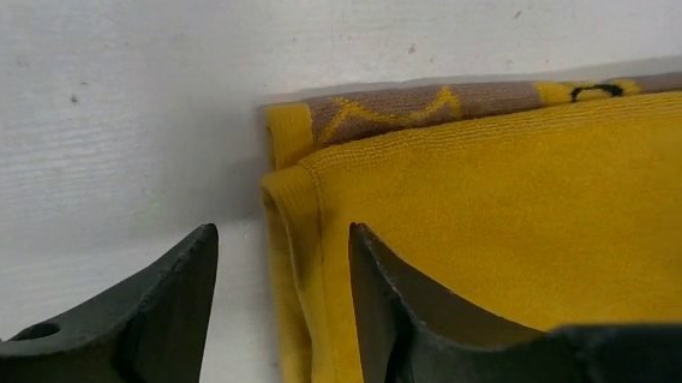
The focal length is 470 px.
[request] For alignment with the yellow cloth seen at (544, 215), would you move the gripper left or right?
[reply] Right
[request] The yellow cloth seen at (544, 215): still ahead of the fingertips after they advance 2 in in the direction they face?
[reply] No
